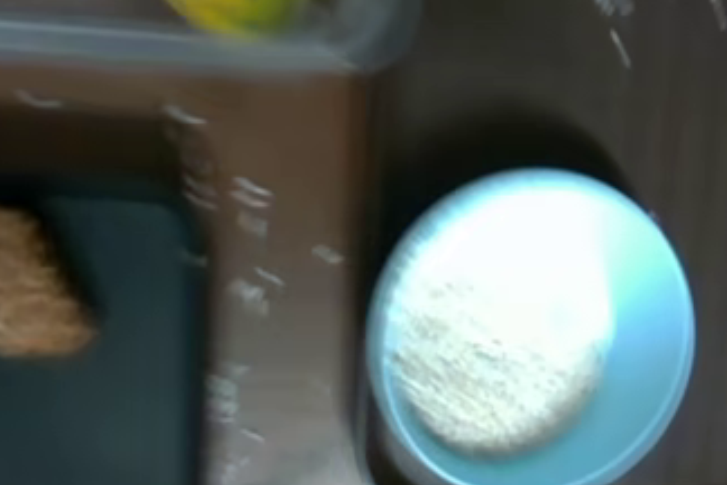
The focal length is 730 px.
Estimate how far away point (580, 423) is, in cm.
30.2
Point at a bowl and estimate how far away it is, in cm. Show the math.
Pixel: (609, 436)
Opposite edges: (366, 336), (694, 336)
Size in the image = 694 - 366 = 328 px
Real size ≈ 12.4 cm
Distance from the camera = focal length × real size / size in the image = 730 × 12.4 / 328 = 27.6 cm
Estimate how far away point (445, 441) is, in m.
0.283
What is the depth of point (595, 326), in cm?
30.1
